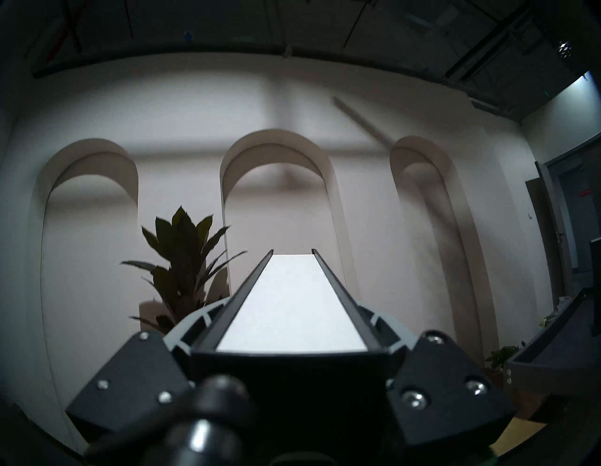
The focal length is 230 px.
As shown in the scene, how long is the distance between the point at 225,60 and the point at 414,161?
6.228 ft

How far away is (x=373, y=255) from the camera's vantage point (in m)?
1.523

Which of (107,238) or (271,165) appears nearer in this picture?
(107,238)

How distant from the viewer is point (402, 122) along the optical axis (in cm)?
193.8

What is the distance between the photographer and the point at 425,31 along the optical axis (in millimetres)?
3253

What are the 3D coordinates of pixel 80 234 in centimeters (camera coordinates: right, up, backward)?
(-139.3, -2.0, -127.8)

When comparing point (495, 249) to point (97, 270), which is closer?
point (97, 270)

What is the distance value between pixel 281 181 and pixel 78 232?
1.436 m

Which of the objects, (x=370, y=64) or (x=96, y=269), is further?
(x=370, y=64)

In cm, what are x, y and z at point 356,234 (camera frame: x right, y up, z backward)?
(42.3, -2.5, -153.3)

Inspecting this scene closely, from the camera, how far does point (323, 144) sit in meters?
1.658

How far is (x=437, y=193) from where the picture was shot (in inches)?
81.53

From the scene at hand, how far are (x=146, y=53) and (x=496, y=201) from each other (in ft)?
11.395

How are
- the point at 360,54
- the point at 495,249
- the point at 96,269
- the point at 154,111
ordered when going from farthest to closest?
the point at 360,54
the point at 495,249
the point at 154,111
the point at 96,269

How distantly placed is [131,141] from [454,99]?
3.172 meters

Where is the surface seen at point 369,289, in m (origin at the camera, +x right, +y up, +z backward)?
(0.487, -0.375, -1.456)

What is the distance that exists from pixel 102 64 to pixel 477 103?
4338mm

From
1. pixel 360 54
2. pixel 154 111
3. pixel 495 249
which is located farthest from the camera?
pixel 360 54

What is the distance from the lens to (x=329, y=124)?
67.82 inches

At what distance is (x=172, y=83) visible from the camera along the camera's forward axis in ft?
4.926

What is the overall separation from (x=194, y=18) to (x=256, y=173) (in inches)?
114.29

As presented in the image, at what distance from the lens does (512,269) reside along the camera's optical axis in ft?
5.993

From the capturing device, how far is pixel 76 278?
47.57 inches
